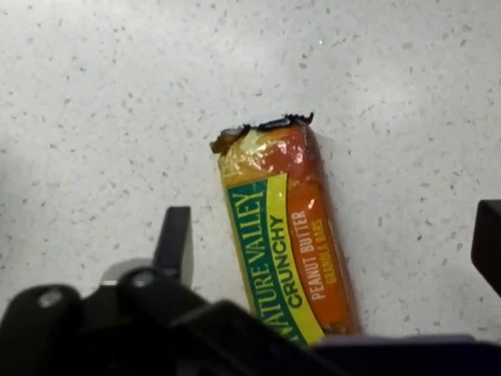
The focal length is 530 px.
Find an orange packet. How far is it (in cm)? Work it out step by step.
Pixel: (269, 164)
Opposite edges: (235, 244), (332, 222)
Apparent size = √((332 - 235)² + (244 - 222)²) = 99 px
True size ≈ 3.9 cm
Depth = focal length · true size / apparent size = 530 · 3.9 / 99 = 20.9 cm
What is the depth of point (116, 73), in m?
0.242
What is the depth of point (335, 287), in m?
0.202
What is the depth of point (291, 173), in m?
0.208
